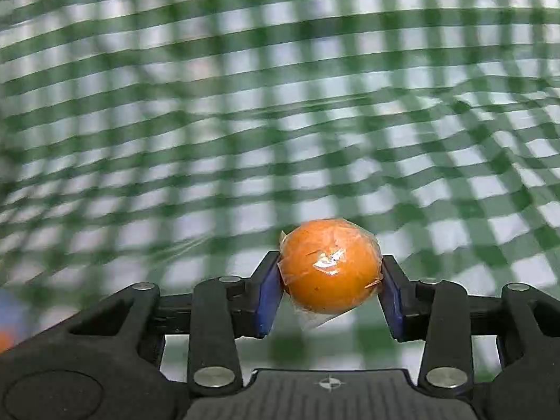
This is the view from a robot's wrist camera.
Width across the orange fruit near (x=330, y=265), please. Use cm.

3.2

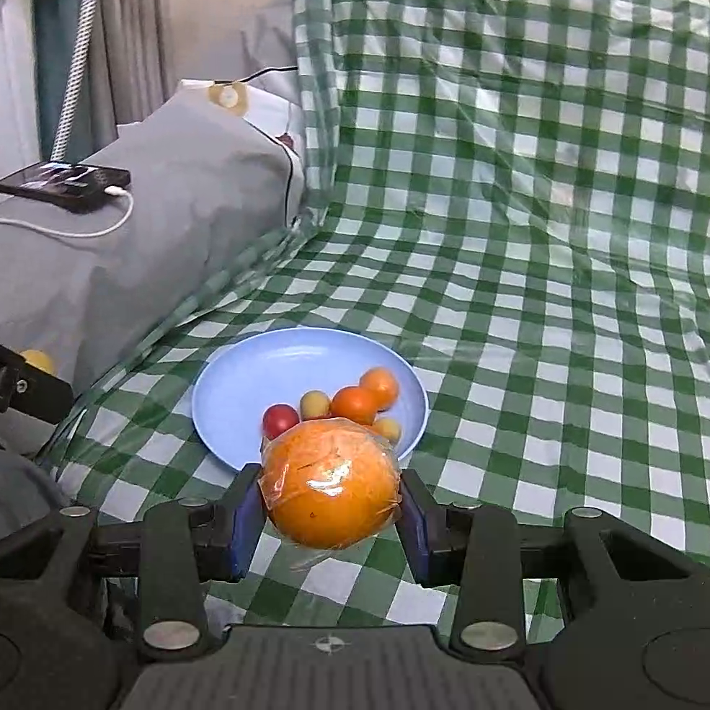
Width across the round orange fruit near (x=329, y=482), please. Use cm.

3.2

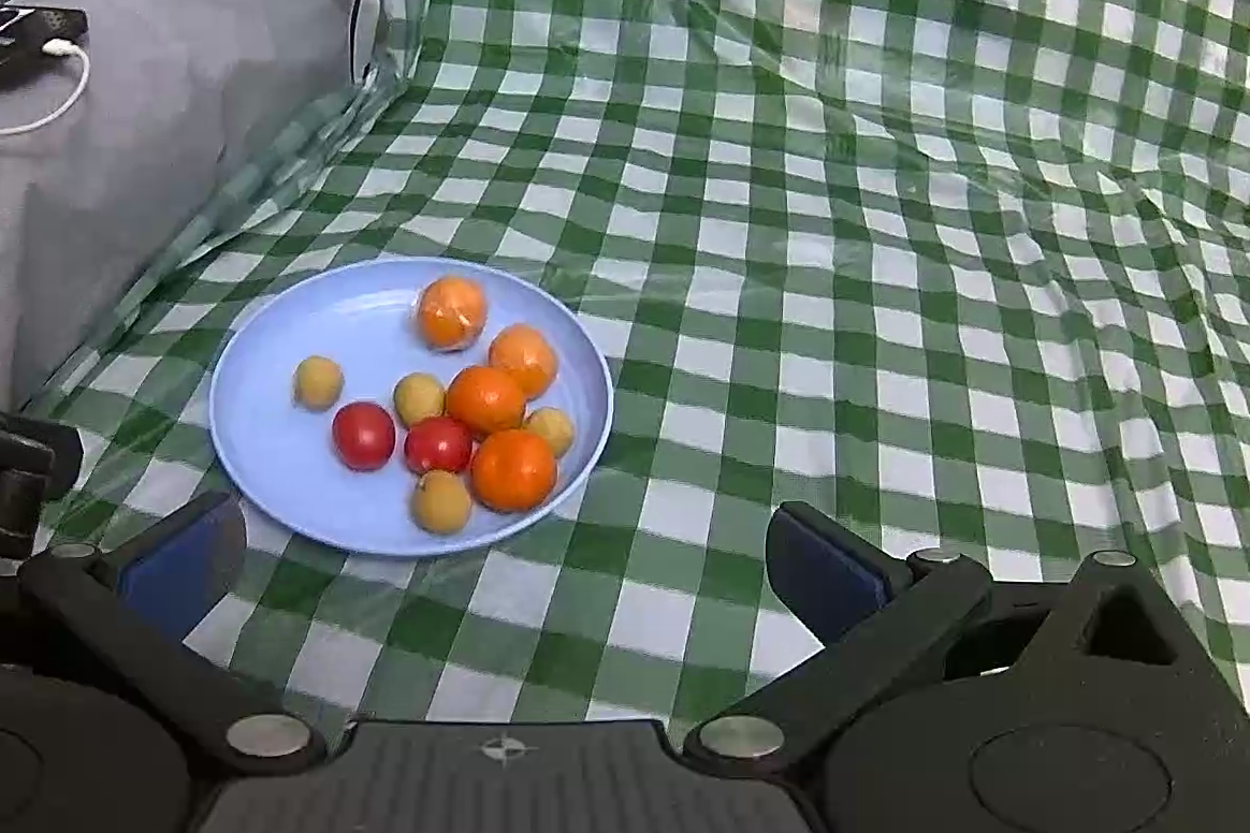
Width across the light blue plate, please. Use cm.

19.5

